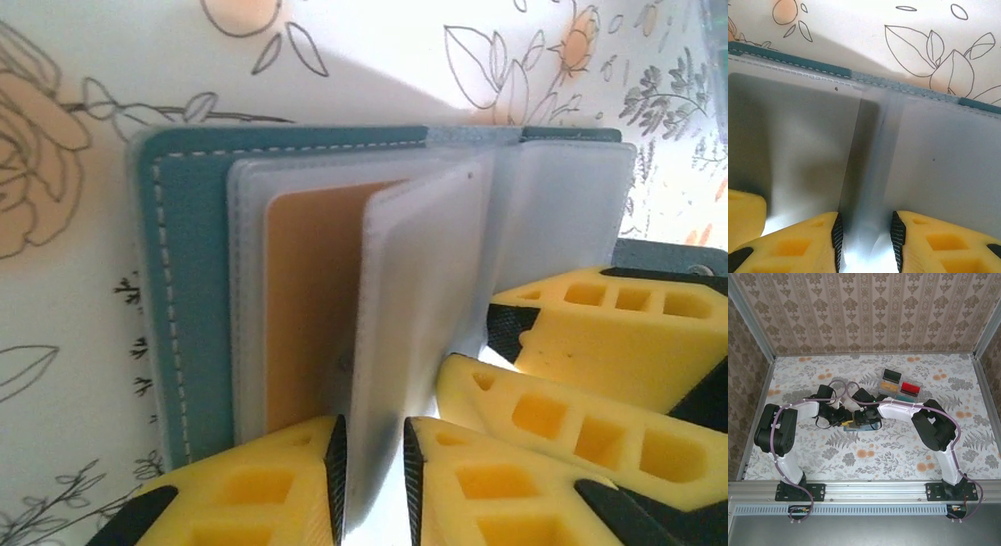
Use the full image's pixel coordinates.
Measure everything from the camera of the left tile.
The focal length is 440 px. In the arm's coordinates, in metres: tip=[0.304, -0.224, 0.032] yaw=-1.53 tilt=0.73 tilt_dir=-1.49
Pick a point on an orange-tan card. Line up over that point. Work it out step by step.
Orange-tan card: at (313, 307)
Going straight down, the gripper lands at: (376, 435)
Gap right in the picture ~ -0.010 m
Gap up in the picture ~ 0.032 m
Picture right, in the arm's axes = (cos(yaw), sin(yaw)) = (cos(-1.53), sin(-1.53)) = (0.041, -0.999)
Picture up, in the arm's axes = (-sin(yaw), cos(yaw)) = (0.999, 0.041)
Move = gap right * picture right + gap up * picture up = -0.010 * (0.041, -0.999) + 0.032 * (0.999, 0.041) = (0.032, 0.011) m
Target = tip + move = (0.304, -0.224) + (0.032, 0.011) = (0.336, -0.213) m
Distance to move = sqrt(0.032**2 + 0.011**2) = 0.034 m
Lined up to begin with (within 0.02 m)? 0.034 >= 0.02, so no
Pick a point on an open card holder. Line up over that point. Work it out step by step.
Open card holder: at (187, 296)
Going straight down, the gripper lands at: (376, 435)
Gap right in the picture ~ -0.028 m
Gap up in the picture ~ 0.039 m
Picture right, in the arm's axes = (cos(yaw), sin(yaw)) = (cos(-1.53), sin(-1.53)) = (0.041, -0.999)
Picture up, in the arm's axes = (-sin(yaw), cos(yaw)) = (0.999, 0.041)
Move = gap right * picture right + gap up * picture up = -0.028 * (0.041, -0.999) + 0.039 * (0.999, 0.041) = (0.038, 0.030) m
Target = tip + move = (0.304, -0.224) + (0.038, 0.030) = (0.342, -0.194) m
Distance to move = sqrt(0.038**2 + 0.030**2) = 0.048 m
Lined up to begin with (within 0.02 m)? 0.048 >= 0.02, so no
